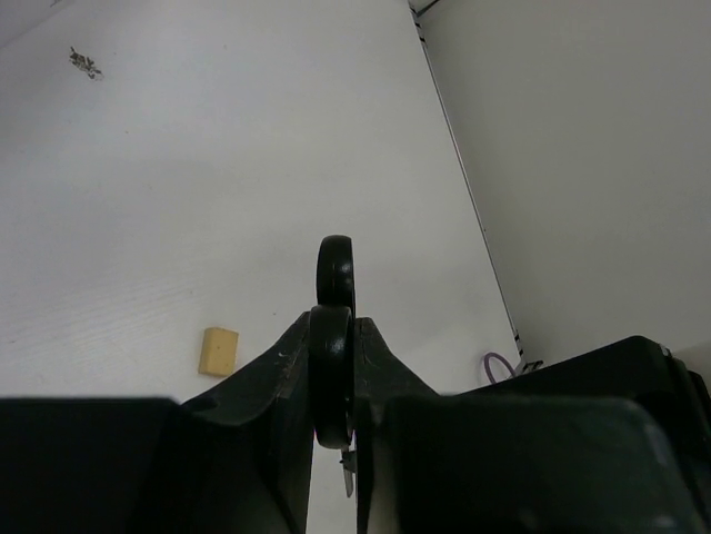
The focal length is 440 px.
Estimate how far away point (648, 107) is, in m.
0.699
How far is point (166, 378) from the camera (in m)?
0.283
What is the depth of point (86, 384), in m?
0.247
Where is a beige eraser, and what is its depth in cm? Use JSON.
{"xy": [218, 356], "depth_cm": 30.3}
